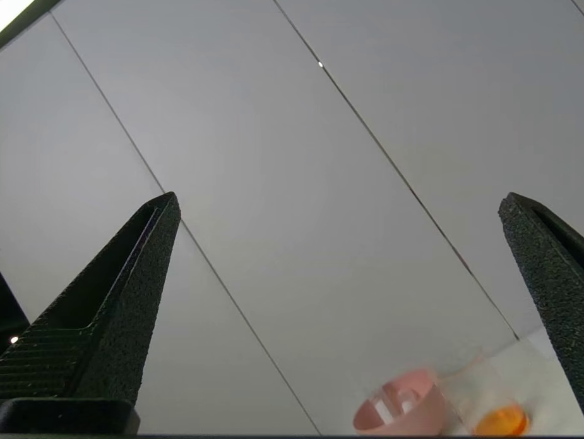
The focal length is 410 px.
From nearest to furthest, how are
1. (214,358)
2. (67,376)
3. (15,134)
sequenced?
(67,376) < (214,358) < (15,134)

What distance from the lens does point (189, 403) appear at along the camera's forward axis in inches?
32.31

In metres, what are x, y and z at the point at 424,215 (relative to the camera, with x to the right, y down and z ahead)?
(0.239, -0.008, 0.724)

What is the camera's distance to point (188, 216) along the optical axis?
0.81m

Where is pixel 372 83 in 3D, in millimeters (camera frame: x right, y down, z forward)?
(147, -246, 733)

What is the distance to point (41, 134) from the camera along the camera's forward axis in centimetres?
87.7

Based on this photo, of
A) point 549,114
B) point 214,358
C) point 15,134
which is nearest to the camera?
point 549,114

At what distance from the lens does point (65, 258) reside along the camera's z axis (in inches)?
34.50

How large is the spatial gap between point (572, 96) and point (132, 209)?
0.84m

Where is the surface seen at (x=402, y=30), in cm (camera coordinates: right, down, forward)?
(19.9, -33.9, 71.9)

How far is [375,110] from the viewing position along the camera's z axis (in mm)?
734

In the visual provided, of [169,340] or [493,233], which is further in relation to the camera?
[169,340]

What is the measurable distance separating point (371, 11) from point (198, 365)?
2.461ft

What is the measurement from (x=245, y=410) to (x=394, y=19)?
0.79 m

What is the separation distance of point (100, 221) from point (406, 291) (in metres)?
0.63

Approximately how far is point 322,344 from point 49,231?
622 millimetres

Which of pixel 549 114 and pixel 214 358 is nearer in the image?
pixel 549 114

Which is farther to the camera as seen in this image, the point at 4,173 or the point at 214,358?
the point at 4,173

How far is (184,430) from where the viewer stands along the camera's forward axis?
826mm

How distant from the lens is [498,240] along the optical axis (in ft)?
2.30

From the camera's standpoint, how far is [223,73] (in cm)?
78.9

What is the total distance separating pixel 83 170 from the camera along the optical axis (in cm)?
86.0

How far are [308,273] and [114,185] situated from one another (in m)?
0.44
